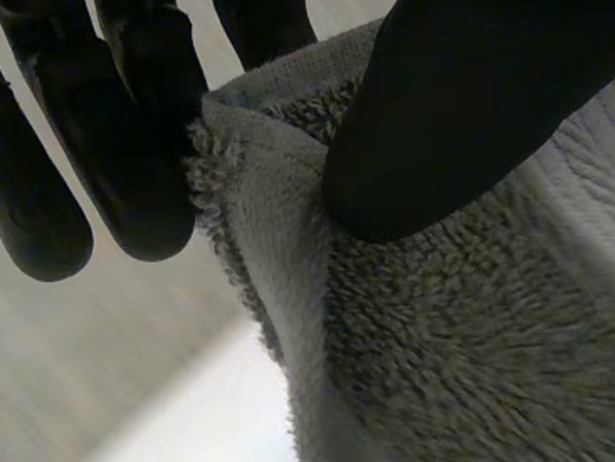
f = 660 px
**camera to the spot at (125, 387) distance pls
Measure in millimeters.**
623

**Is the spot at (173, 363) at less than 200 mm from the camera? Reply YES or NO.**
NO

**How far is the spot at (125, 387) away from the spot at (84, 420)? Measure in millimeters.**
51

